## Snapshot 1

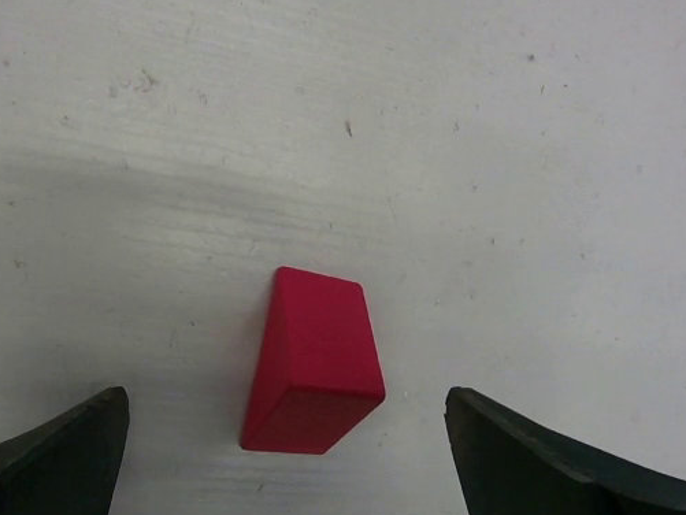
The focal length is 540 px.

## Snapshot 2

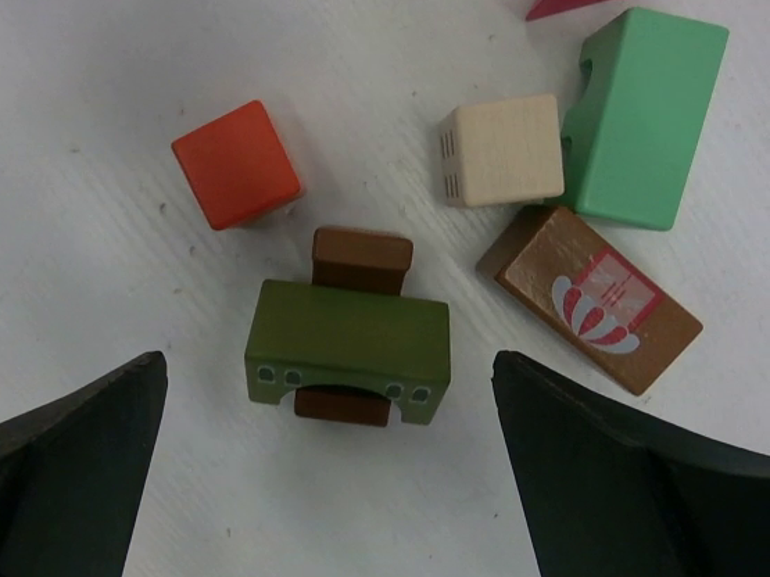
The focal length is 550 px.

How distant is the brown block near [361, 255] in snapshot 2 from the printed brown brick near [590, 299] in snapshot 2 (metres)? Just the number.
0.069

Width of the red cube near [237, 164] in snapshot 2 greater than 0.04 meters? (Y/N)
N

